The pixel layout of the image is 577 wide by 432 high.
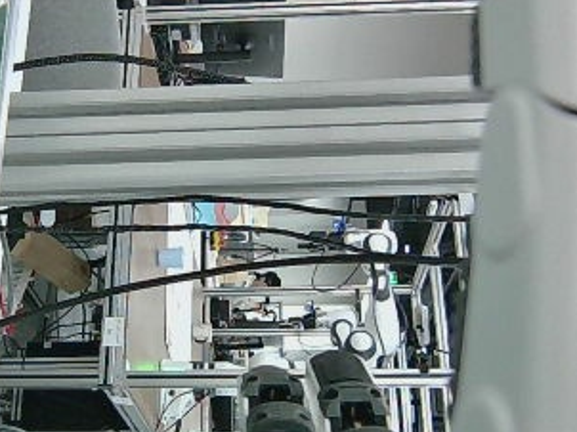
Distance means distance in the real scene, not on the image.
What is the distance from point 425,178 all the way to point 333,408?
301 mm

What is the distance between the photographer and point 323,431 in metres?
0.235

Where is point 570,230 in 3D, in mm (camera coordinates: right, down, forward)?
(21, 1, 68)

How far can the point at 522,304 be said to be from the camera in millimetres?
68

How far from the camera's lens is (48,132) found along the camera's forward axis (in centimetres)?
51.2

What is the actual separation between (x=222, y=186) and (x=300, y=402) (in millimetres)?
290

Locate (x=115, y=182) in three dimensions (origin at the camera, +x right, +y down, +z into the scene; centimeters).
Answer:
(-9.9, -1.9, 50.4)

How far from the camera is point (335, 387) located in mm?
227

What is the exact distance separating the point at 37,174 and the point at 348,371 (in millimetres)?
322

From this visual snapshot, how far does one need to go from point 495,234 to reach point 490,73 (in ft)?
0.046

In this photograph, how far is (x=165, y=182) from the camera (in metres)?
0.504

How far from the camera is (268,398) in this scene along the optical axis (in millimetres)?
228

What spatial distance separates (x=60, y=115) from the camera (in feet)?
1.701

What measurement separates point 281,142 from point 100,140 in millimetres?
104

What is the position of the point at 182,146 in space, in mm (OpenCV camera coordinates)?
(-61, -40, 506)

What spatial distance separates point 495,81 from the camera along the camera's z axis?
75 mm

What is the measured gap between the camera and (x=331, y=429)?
222 mm
